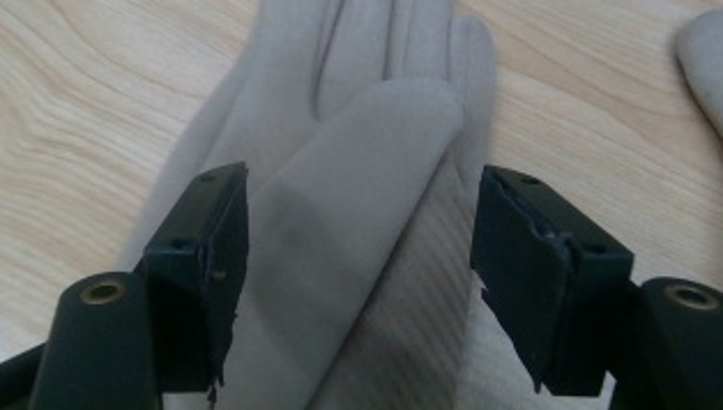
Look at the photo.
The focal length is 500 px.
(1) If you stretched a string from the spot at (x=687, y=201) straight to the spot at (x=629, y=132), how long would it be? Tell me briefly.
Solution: Close to 2.4 centimetres.
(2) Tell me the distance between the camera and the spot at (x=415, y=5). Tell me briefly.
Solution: It's roughly 15.6 centimetres from the lens.
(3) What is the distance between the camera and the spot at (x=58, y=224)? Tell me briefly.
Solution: It's 12.8 centimetres away.
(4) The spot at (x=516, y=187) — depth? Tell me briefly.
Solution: About 8.7 centimetres from the camera.
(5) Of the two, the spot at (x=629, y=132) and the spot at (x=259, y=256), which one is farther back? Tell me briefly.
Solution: It would be the spot at (x=629, y=132).
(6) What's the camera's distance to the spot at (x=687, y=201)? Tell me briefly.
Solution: Depth: 14.6 centimetres.
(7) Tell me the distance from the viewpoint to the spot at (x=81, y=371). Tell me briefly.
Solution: Somewhere near 4.8 centimetres.
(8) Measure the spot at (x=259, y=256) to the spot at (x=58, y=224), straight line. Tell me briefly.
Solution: Around 6.8 centimetres.
